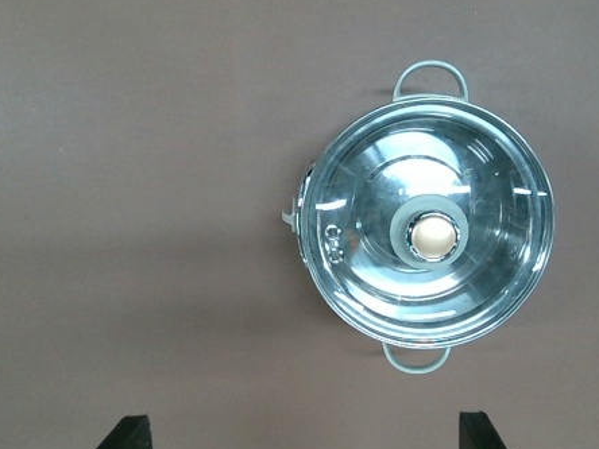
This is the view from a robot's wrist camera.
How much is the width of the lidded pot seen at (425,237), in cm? 24.5 centimetres
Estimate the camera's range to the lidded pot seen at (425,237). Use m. 0.444 metres
